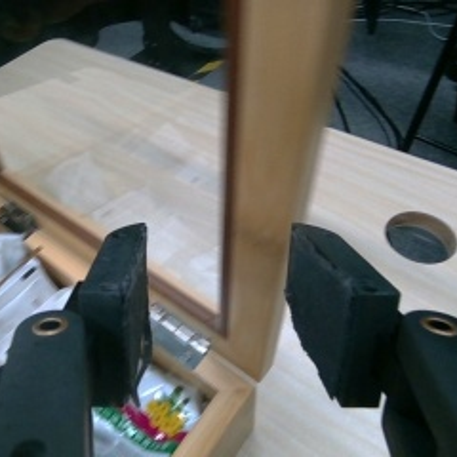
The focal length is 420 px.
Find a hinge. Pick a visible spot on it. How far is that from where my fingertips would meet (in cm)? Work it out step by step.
Where the fingertips would meet: at (214, 252), depth ≈ 11.2 cm
Hinge: at (183, 343), depth ≈ 20.3 cm
Forward = object depth - fingertip depth = 20.3 - 11.2 = 9.1 cm
Right of the fingertips ≈ -0.8 cm
Down from the fingertips ≈ 5.0 cm
Total distance = √(forward² + right² + down²) = √(9.1² + (-0.8)² + 5.0²) = 10.4 cm
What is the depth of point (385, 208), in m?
0.334
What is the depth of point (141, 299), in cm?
8.5
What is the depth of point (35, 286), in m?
0.247
